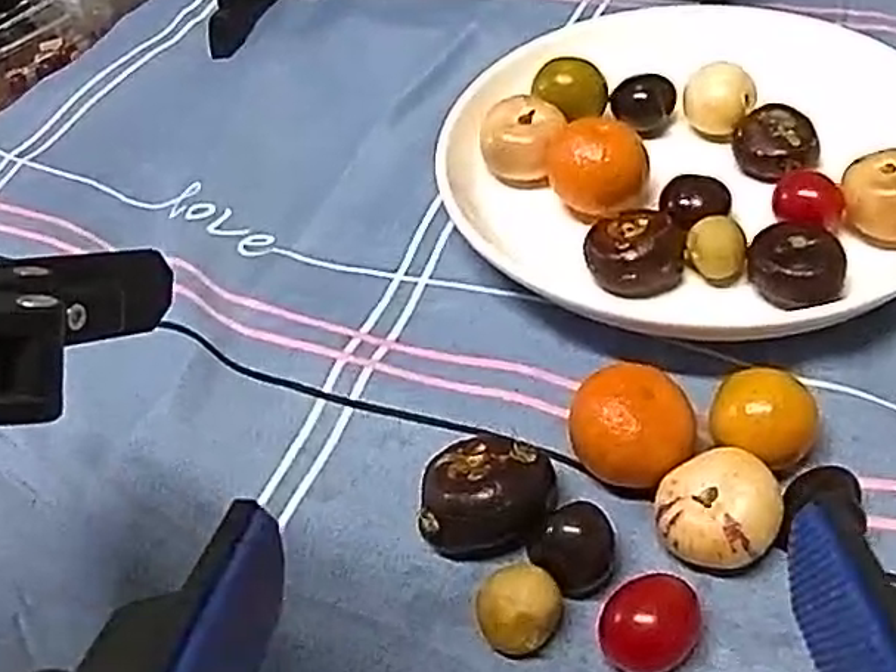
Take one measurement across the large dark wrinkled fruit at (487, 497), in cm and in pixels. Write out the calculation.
Physical size: about 4.7 cm
Edge pixels: (419, 497), (558, 497)
Apparent size = 558 - 419 = 139 px
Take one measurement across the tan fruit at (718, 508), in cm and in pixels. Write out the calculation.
Physical size: about 4.1 cm
Edge pixels: (718, 448), (718, 573)
Apparent size = 573 - 448 = 125 px
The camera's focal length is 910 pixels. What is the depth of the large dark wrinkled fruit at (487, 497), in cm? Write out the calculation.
Depth = focal length * physical size / apparent size = 910 * 4.7 / 139 = 30.8 cm
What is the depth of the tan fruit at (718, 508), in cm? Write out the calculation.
Depth = focal length * physical size / apparent size = 910 * 4.1 / 125 = 29.8 cm
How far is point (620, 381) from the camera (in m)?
0.313
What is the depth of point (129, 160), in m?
0.505
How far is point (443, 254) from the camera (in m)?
0.416
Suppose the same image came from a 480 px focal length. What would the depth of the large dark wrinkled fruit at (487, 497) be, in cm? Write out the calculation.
Depth = focal length * physical size / apparent size = 480 * 4.7 / 139 = 16.2 cm
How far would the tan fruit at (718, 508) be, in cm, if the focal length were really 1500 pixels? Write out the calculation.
Depth = focal length * physical size / apparent size = 1500 * 4.1 / 125 = 49.2 cm
